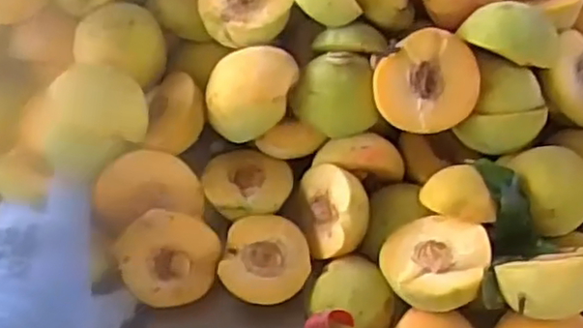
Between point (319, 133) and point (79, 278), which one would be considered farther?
point (319, 133)

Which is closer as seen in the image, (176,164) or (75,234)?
(75,234)

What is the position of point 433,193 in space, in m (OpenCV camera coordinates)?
(0.086, 0.018, 0.419)

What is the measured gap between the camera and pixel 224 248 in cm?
42.5

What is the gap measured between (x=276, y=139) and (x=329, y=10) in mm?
88

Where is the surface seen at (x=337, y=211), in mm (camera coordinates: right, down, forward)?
(29, 29, 424)

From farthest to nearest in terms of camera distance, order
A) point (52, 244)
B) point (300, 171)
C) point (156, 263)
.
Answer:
point (300, 171) → point (156, 263) → point (52, 244)

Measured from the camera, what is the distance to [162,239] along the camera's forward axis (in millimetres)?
421

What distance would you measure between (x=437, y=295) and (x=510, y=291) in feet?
0.134

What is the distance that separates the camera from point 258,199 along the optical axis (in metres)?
0.441

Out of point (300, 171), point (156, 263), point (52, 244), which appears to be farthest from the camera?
point (300, 171)

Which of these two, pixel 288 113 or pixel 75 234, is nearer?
pixel 75 234

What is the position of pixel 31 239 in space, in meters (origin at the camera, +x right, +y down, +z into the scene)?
(-0.135, 0.040, 0.366)

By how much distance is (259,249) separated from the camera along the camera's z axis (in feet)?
1.394

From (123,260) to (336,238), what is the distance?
0.130m

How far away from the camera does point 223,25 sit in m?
0.455

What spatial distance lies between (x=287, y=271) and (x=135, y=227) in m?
0.096

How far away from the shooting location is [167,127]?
1.462ft

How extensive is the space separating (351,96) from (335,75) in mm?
16

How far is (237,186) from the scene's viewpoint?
44.8 cm

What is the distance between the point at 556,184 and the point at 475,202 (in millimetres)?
68

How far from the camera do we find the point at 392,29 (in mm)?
459

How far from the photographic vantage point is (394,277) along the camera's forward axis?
1.300 feet
